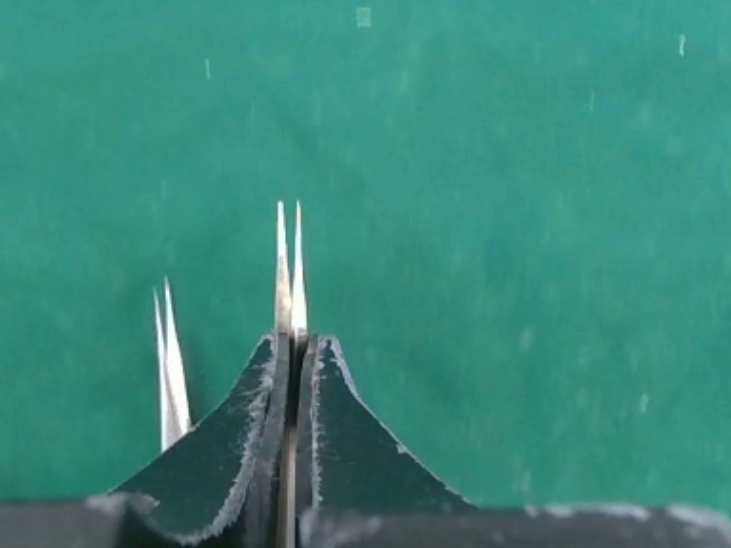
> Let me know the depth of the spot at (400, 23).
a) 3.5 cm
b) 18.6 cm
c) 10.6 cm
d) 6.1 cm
b) 18.6 cm
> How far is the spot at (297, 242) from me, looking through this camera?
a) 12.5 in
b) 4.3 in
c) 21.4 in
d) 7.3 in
d) 7.3 in
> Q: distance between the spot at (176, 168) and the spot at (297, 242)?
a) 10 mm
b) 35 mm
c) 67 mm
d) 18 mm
b) 35 mm
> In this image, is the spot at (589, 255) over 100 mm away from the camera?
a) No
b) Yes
b) Yes
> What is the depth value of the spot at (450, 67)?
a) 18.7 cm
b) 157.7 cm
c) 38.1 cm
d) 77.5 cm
a) 18.7 cm
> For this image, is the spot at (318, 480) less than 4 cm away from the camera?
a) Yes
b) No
b) No
